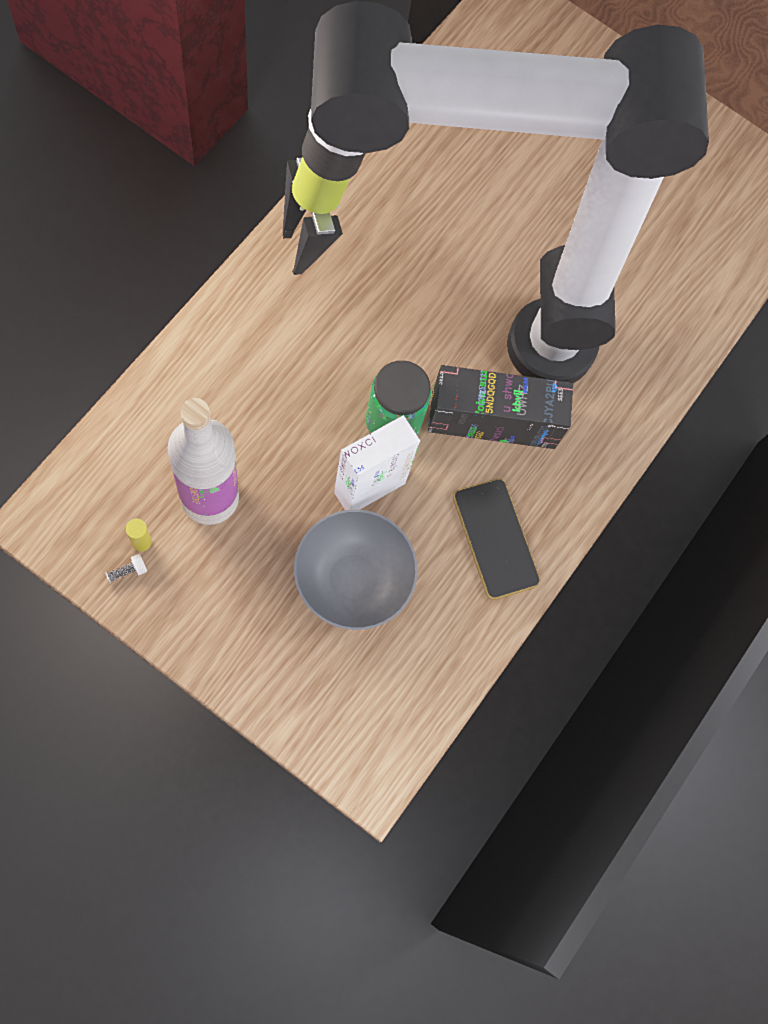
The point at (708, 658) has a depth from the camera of 5.0 feet.
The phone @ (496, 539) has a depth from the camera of 5.0 feet.
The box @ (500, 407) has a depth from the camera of 4.9 feet.
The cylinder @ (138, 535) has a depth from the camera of 4.7 feet.
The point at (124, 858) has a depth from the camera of 7.0 feet.
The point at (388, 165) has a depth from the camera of 5.5 feet.
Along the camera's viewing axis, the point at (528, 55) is 3.6 feet out.
